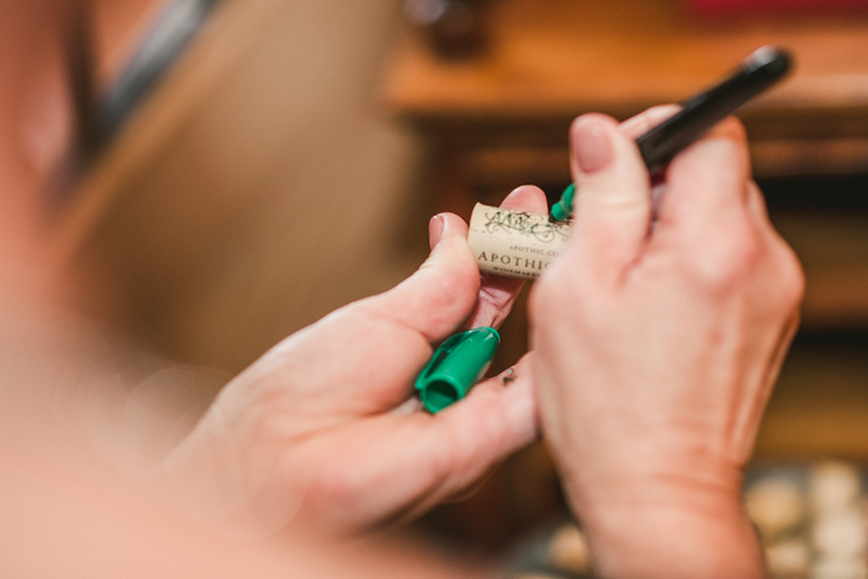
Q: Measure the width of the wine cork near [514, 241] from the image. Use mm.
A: That'd be about 22 mm.
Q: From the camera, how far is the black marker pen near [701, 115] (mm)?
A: Roughly 279 mm.
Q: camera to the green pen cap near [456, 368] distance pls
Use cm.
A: Looks like 30.4 cm.
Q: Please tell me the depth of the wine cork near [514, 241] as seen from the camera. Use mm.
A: Maybe 305 mm.
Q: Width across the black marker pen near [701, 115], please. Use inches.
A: Probably around 0.4 in.
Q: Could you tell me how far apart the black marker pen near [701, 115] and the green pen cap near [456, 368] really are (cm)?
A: Roughly 11.4 cm.
